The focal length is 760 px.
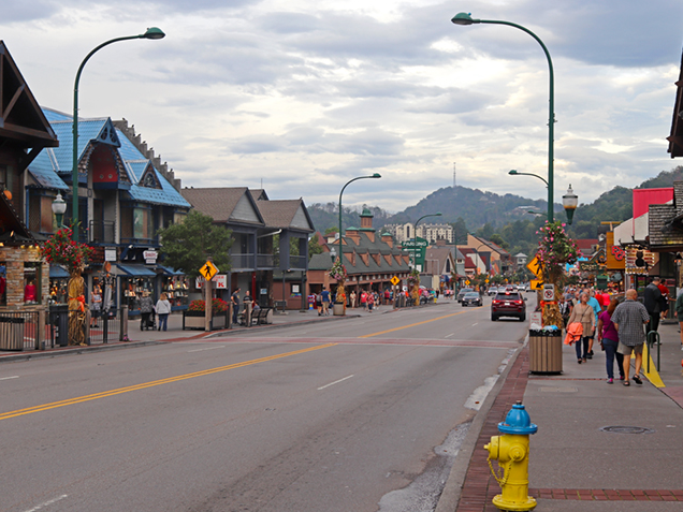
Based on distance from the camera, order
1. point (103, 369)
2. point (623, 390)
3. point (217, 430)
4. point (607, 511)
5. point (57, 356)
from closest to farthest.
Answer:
point (607, 511) < point (217, 430) < point (623, 390) < point (103, 369) < point (57, 356)

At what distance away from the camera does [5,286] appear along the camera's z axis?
101ft

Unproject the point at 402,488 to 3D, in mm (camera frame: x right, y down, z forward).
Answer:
(601, 2303, 7462)

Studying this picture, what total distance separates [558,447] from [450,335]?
68.8ft

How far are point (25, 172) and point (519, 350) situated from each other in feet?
74.3

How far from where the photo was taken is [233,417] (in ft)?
36.1

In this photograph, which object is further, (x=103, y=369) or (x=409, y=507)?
(x=103, y=369)

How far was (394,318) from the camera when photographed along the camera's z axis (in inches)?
1825

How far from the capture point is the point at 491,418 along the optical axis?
10.5 metres

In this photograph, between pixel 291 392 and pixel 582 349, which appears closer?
pixel 291 392

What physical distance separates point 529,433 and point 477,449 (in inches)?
104

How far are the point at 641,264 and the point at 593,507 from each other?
1048 inches

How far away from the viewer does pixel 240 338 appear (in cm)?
2850

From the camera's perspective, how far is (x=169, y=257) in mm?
38009

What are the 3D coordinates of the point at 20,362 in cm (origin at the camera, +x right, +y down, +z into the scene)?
(-829, 275, 1997)

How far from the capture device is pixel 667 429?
954cm

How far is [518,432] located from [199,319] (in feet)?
89.5

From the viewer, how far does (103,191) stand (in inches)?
1595

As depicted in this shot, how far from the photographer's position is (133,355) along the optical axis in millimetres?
21206

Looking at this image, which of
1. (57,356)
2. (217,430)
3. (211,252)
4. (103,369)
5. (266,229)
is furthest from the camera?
(266,229)

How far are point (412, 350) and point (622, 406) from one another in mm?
11527

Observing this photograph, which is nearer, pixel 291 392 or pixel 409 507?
pixel 409 507

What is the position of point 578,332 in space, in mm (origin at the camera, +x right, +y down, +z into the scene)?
(5625, 1812, 17744)
